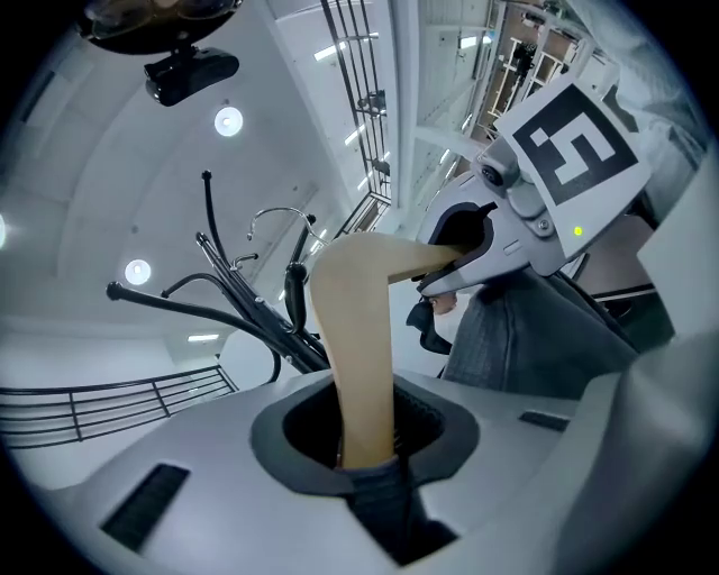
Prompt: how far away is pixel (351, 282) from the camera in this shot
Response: 10.6 cm

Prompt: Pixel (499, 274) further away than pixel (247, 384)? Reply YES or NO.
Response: NO

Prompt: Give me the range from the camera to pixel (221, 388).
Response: 281.9 cm

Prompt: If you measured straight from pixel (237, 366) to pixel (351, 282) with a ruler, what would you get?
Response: 418.8 cm

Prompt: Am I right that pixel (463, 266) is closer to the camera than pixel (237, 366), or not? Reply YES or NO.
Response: YES

